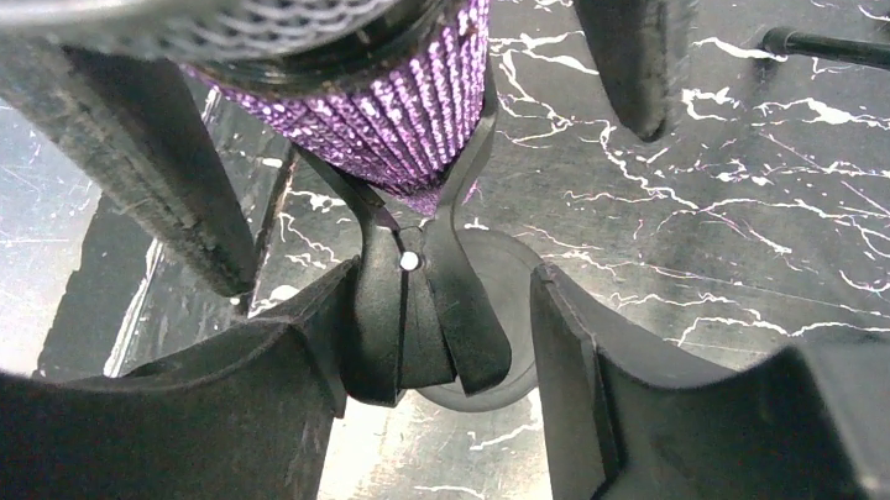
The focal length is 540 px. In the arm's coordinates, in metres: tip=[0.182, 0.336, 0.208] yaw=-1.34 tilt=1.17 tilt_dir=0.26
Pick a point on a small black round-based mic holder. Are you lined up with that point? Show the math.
Small black round-based mic holder: pixel (436, 309)
Going straight down, the gripper lands at: (443, 272)
Gap right in the picture ≈ 0.000 m
Gap up in the picture ≈ -0.012 m
Picture right, in the arm's axes = (cos(yaw), sin(yaw)) = (cos(-1.34), sin(-1.34)) = (0.229, -0.973)
Picture up, in the arm's axes = (-sin(yaw), cos(yaw)) = (0.973, 0.229)
Move = gap right × picture right + gap up × picture up = 0.000 × (0.229, -0.973) + (-0.012) × (0.973, 0.229) = (-0.012, -0.003) m
Goal = tip + move = (0.182, 0.336) + (-0.012, -0.003) = (0.170, 0.333) m
Distance to move = √((-0.012)² + (-0.003)²) = 0.012 m
Lined up (within 0.02 m)? 0.012 < 0.02, so yes
